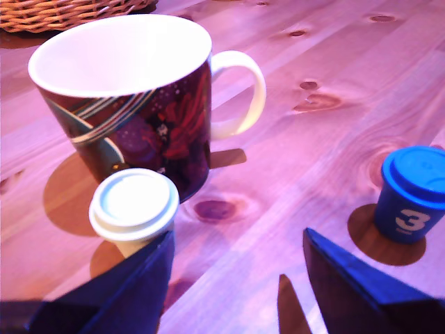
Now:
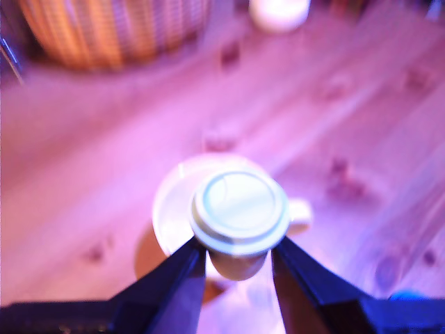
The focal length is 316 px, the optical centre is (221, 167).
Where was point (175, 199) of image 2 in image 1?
[78, 64]
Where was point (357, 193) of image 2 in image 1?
[332, 104]
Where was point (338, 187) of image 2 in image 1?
[309, 101]
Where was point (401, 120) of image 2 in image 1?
[373, 46]
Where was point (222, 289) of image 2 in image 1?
hidden
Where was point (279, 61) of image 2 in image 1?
[235, 19]
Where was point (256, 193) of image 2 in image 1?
moved
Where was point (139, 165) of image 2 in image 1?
hidden
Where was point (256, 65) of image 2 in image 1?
[210, 24]
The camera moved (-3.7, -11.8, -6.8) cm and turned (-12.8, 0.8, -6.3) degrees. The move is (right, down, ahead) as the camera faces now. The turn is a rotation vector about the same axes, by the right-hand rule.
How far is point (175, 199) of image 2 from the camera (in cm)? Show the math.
Same point in image 1: (78, 64)
Lens distortion: small
Corrected for the turn = (78, 64) rotated by (12.8, -0.8, 6.3) degrees = (74, -41)
Shift in y = -41 - 199 = -240 px
Pixels from centre = -41 - 167 = -208 px
Depth = (focal length * move down - pixels from centre * move ahead) / shift = (316 * (-11.8) - (-208) * (-6.8)) / (-240) = (-3728.8 - 1414.4) / (-240) = -5143.2 / (-240) = 21.4 cm
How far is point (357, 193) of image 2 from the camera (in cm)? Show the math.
Same point in image 1: (332, 104)
Lens distortion: small
Corrected for the turn = (332, 104) rotated by (12.8, -0.8, 6.3) degrees = (345, 40)
Shift in y = 40 - 193 = -153 px
Pixels from centre = 40 - 167 = -127 px
Depth = (focal length * move down - pixels from centre * move ahead) / shift = (316 * (-11.8) - (-127) * (-6.8)) / (-153) = (-3728.8 - 863.6) / (-153) = -4592.4 / (-153) = 30.0 cm
